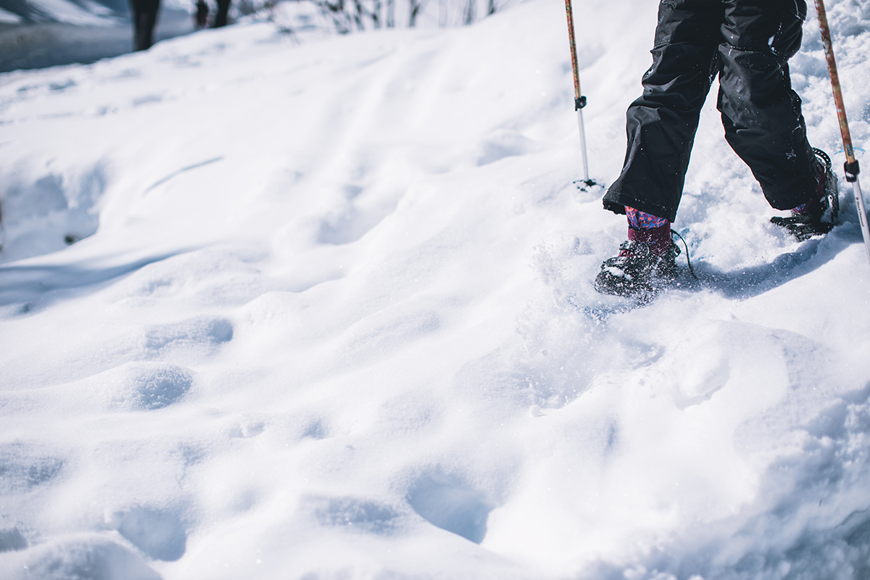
### Find the true width of the pole shaft at [583, 144]. Tell me briefly.
I'd say 0.02m.

### How wide is the hiking boot at [816, 208], so I know how far to open the claw? Tell me briefly.
About 0.09m, judging by the image.

